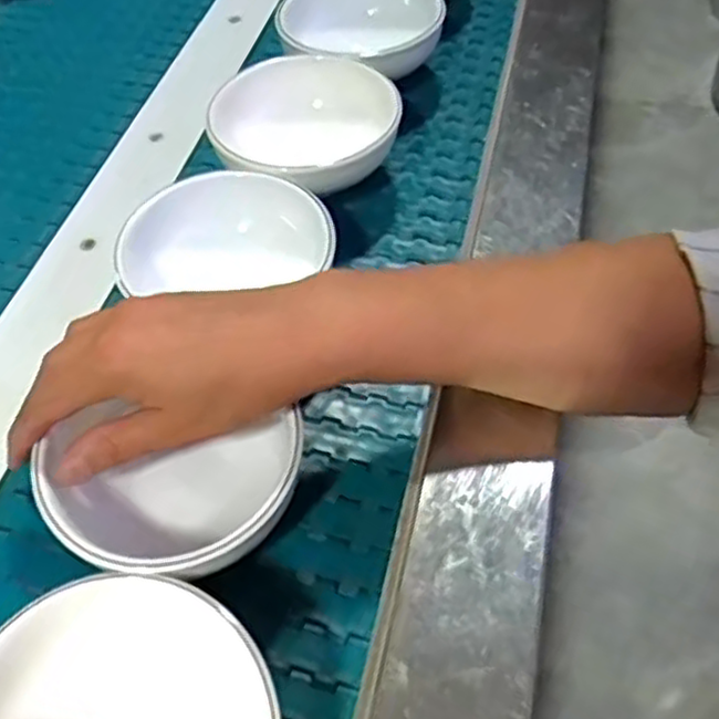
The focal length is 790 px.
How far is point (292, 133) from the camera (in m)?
0.470
